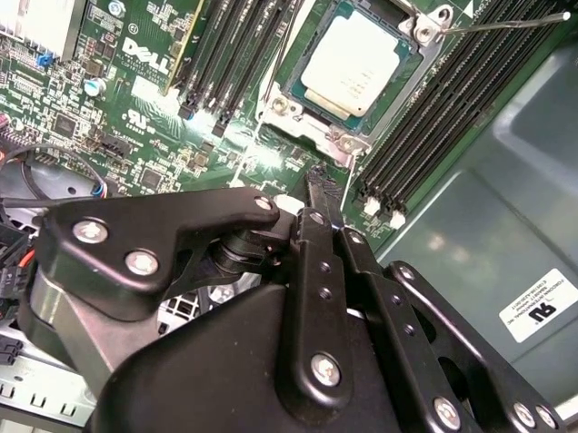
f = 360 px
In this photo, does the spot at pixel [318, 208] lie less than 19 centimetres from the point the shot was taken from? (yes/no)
yes
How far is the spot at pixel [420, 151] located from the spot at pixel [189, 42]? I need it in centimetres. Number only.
14.3
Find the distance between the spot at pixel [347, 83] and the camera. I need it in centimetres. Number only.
19.5
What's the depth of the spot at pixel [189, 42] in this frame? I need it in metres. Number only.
0.169
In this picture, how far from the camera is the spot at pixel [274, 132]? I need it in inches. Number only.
8.6
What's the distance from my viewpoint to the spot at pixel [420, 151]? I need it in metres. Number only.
0.219
